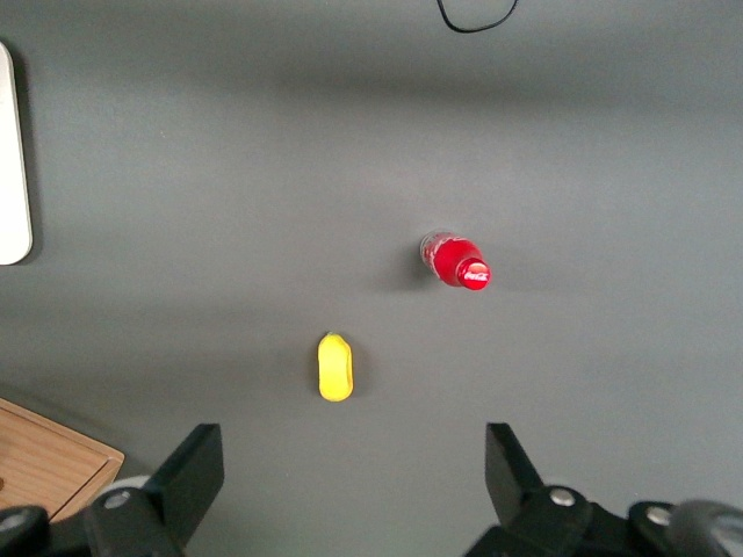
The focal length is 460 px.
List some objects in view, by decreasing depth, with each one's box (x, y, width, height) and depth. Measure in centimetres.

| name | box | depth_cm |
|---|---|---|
| yellow oblong object | [318, 333, 35, 69] | 56.8 |
| red soda bottle | [420, 231, 71, 59] | 46.4 |

